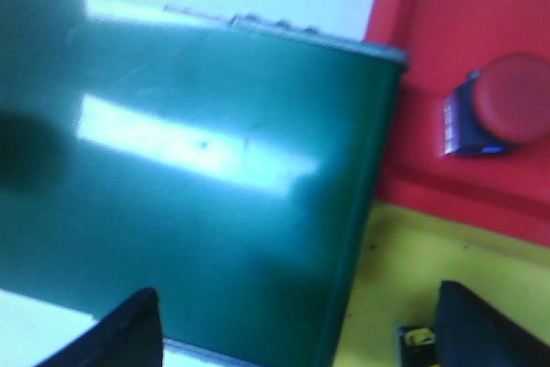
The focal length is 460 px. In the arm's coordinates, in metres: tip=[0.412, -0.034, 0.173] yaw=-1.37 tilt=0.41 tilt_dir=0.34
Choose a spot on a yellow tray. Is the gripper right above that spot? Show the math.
Yellow tray: pixel (544, 287)
Spot straight below the gripper: (318, 276)
Offset right in the picture ≈ 0.126 m
Offset up in the picture ≈ -0.017 m
Picture right, in the arm's axes = (cos(yaw), sin(yaw)) = (cos(-1.37), sin(-1.37)) = (0.199, -0.980)
Picture up, in the arm's axes = (-sin(yaw), cos(yaw)) = (0.980, 0.199)
Move = offset right · picture right + offset up · picture up = 0.126 · (0.199, -0.980) + (-0.017) · (0.980, 0.199) = (0.008, -0.127) m
New position = tip + move = (0.412, -0.034) + (0.008, -0.127) = (0.420, -0.161) m
Distance to move = √(0.008² + (-0.127)²) = 0.127 m
Lined up (within 0.02 m)? 0.127 ≥ 0.02, so no
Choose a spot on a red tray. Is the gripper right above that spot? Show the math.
Red tray: pixel (531, 195)
Spot straight below the gripper: (318, 276)
Offset right in the picture ≈ 0.120 m
Offset up in the picture ≈ 0.036 m
Picture right, in the arm's axes = (cos(yaw), sin(yaw)) = (cos(-1.37), sin(-1.37)) = (0.199, -0.980)
Picture up, in the arm's axes = (-sin(yaw), cos(yaw)) = (0.980, 0.199)
Move = offset right · picture right + offset up · picture up = 0.120 · (0.199, -0.980) + 0.036 · (0.980, 0.199) = (0.059, -0.110) m
New position = tip + move = (0.412, -0.034) + (0.059, -0.110) = (0.471, -0.144) m
Distance to move = √(0.059² + (-0.110)²) = 0.125 m
Lined up (within 0.02 m)? 0.125 ≥ 0.02, so no
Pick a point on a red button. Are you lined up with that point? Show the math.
Red button: pixel (521, 92)
Spot straight below the gripper: (318, 276)
Offset right in the picture ≈ 0.085 m
Offset up in the picture ≈ 0.076 m
Picture right, in the arm's axes = (cos(yaw), sin(yaw)) = (cos(-1.37), sin(-1.37)) = (0.199, -0.980)
Picture up, in the arm's axes = (-sin(yaw), cos(yaw)) = (0.980, 0.199)
Move = offset right · picture right + offset up · picture up = 0.085 · (0.199, -0.980) + 0.076 · (0.980, 0.199) = (0.091, -0.068) m
New position = tip + move = (0.412, -0.034) + (0.091, -0.068) = (0.503, -0.102) m
Distance to move = √(0.091² + (-0.068)²) = 0.114 m
Lined up (within 0.02 m)? 0.114 ≥ 0.02, so no
